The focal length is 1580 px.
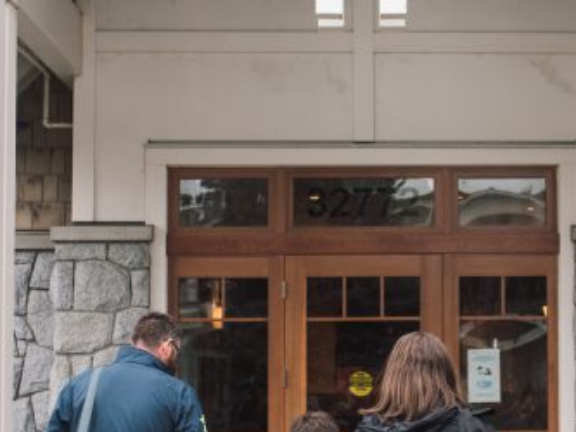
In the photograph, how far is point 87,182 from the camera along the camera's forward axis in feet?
30.6

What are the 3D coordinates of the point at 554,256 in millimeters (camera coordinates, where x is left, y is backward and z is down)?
(-1576, -9242, 240)

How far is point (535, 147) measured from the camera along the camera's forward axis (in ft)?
30.2

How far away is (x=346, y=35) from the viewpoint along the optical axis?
30.5 ft

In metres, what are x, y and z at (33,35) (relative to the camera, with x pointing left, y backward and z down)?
(1.31, -8.46, -0.94)

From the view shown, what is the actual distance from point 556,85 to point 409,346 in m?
4.53

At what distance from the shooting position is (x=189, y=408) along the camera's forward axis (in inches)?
239

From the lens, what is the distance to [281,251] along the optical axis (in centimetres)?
931

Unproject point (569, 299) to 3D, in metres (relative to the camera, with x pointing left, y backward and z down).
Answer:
(-1.66, -9.16, 0.49)

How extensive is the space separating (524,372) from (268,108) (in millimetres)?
2173

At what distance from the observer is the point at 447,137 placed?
30.3 feet

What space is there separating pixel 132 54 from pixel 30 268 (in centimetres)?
146

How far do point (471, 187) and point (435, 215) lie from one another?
0.28 m

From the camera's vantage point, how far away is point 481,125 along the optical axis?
30.3 feet

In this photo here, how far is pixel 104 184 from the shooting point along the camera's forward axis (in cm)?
934

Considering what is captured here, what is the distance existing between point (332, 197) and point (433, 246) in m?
0.66

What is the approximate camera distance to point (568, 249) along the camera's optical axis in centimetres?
917
